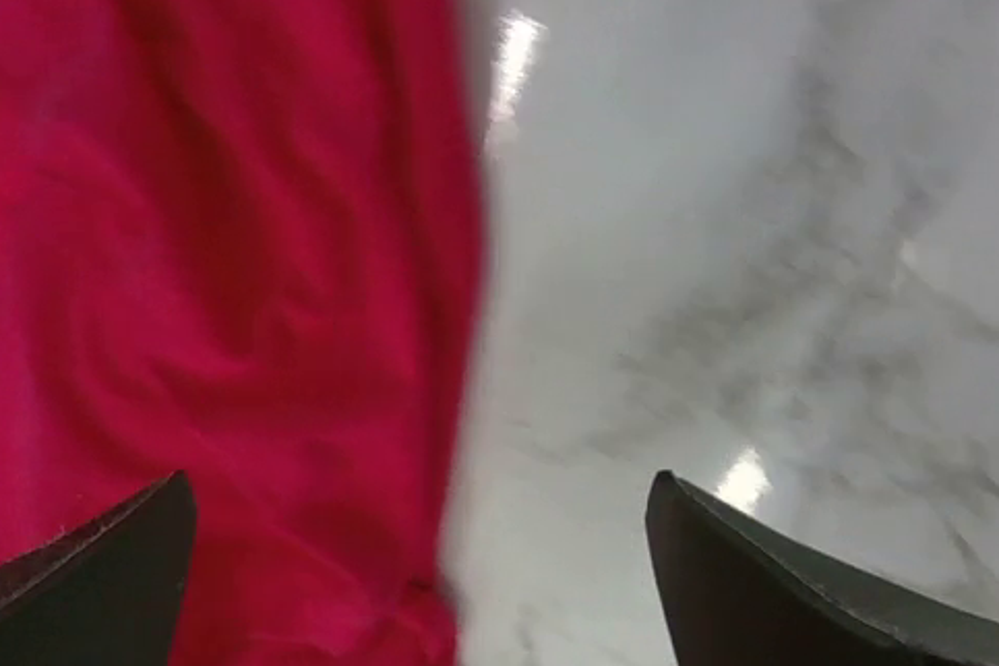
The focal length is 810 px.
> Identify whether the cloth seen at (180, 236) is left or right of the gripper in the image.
left
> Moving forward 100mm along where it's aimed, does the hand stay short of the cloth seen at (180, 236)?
no
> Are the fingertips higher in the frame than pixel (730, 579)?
yes
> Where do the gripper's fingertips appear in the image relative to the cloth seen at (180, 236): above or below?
below
